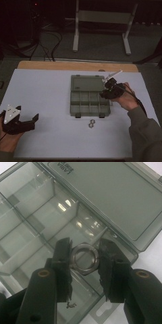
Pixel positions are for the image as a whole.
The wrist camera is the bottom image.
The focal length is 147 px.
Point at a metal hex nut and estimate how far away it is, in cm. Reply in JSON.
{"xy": [92, 266], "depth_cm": 10.1}
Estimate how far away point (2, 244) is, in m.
0.207
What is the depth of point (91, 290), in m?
0.191
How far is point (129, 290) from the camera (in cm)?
7.2
